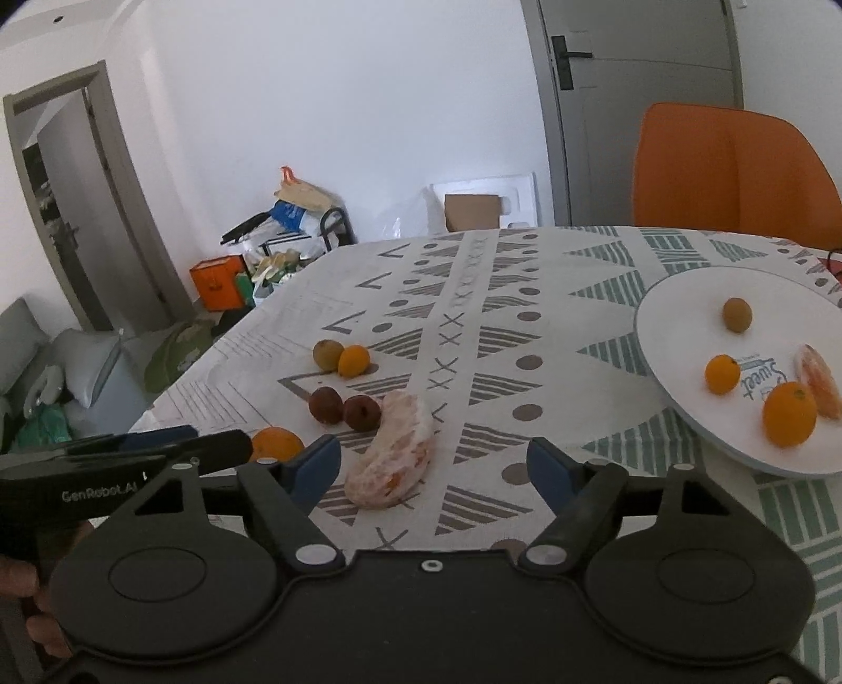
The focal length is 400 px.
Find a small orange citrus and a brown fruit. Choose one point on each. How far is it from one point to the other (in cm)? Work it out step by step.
Small orange citrus: at (723, 371), depth ≈ 19.7 cm
Brown fruit: at (361, 409), depth ≈ 25.4 cm
Offset in the image plane ≈ 23.0 cm
Depth offset = 25.4 - 19.7 = 5.7 cm
Distance = √(offset in the image plane² + depth offset²) = √(23.0² + 5.7²) = 23.7 cm
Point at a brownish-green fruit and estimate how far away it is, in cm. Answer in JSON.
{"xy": [329, 350], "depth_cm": 31.4}
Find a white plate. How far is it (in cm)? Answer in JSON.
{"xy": [679, 326], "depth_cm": 24.6}
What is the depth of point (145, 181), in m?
1.922
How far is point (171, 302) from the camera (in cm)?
240.8
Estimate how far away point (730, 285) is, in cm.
25.2
